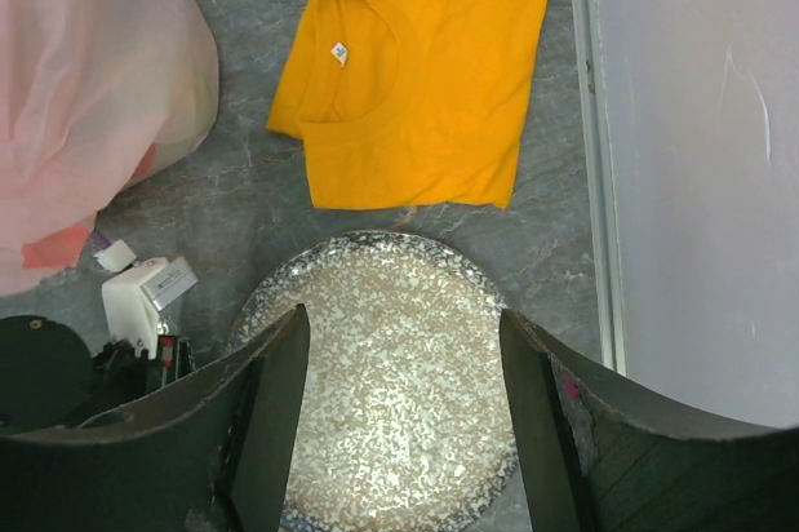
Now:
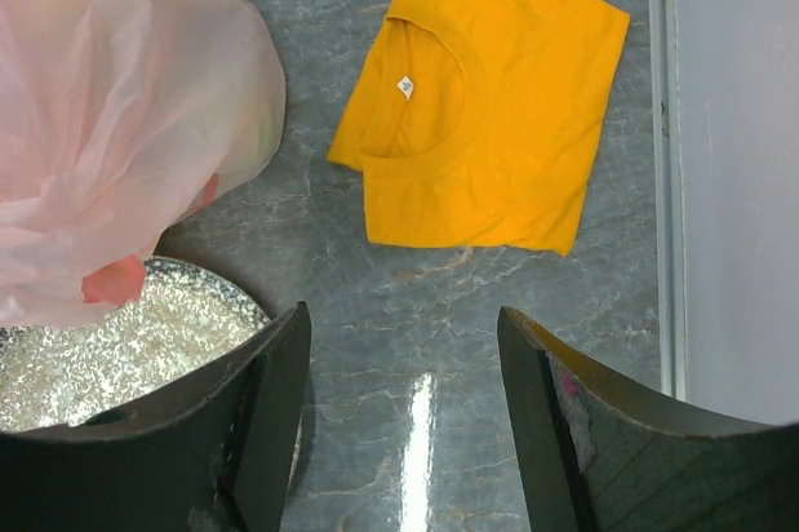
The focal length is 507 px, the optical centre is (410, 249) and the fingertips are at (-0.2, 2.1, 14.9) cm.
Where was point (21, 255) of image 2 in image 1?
out of view
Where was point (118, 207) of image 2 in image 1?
[59, 178]
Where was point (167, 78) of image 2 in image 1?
[96, 46]
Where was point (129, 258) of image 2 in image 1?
[69, 229]
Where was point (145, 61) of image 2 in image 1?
[73, 28]
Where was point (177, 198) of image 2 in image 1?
[114, 165]
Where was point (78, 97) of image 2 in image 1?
[4, 65]
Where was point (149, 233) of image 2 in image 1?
[90, 205]
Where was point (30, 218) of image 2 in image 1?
out of view
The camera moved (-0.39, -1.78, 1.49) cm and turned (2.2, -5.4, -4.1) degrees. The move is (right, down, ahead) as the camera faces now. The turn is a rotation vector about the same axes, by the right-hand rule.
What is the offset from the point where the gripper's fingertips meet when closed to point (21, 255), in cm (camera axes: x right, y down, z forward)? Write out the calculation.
Same point in image 1: out of view, so can't triangulate
Depth ~ 21.0 cm
Right of the camera ~ -16.4 cm
Down from the camera ~ 0.2 cm
From the fingertips = (right, down, depth) - fingertips = (-16.4, 0.2, 21.0) - (-0.2, 2.1, 14.9) = (-16.2, -1.9, 6.1) cm
Would the fingertips close on that exact spot? no
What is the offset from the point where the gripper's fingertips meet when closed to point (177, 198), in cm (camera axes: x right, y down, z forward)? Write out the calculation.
Same point in image 1: (114, 165)
Lens distortion: small
Corrected for the turn = (114, 165) rotated by (-2.2, 5.4, 4.1) degrees = (182, 170)
Disparity in y = 170 - 198 = -28 px
Pixels from centre = 170 - 249 = -79 px
Depth = (focal length * move down - pixels from centre * move ahead) / disparity = (507 * (-1.78) - (-79) * 1.49) / (-28) = (-902.46 - (-117.71)) / (-28) = -784.75 / (-28) = 28.0 cm
Right of the camera = (x - centre x) * depth / focal length = (177 - 410) * 28.0 / 507 = -12.9 cm
Down from the camera = (y - centre y) * depth / focal length = (198 - 249) * 28.0 / 507 = -2.8 cm
From the fingertips = (right, down, depth) - fingertips = (-12.9, -2.8, 28.0) - (-0.2, 2.1, 14.9) = (-12.7, -4.9, 13.1) cm
Would the fingertips close on that exact spot? no
